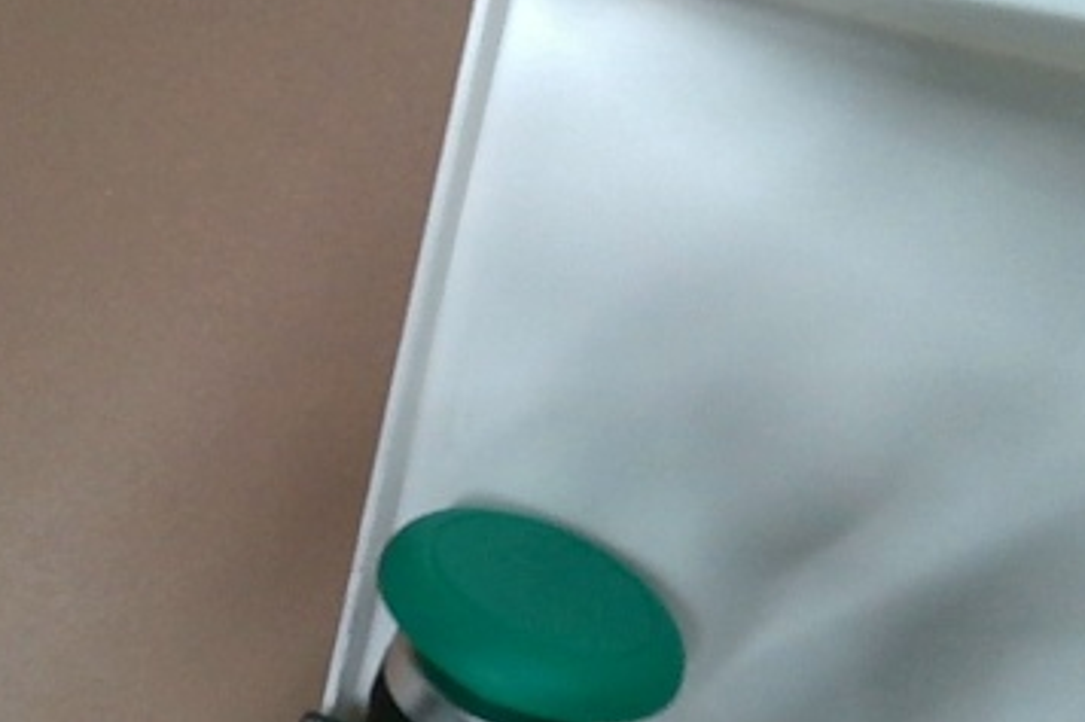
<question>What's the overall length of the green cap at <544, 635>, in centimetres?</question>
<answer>About 3.9 cm.</answer>
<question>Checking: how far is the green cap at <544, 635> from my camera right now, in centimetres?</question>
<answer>13.9 cm.</answer>
